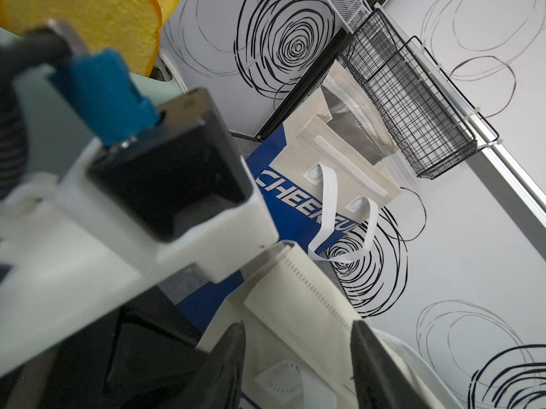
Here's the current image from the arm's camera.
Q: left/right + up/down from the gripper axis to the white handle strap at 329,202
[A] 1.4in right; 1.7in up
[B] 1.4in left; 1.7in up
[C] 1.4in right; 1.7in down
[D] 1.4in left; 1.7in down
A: C
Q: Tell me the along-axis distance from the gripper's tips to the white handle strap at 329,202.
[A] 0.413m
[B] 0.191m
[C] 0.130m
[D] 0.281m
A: B
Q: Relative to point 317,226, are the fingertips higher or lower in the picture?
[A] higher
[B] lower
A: B
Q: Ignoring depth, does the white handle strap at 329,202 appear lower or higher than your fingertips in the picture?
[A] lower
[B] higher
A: B
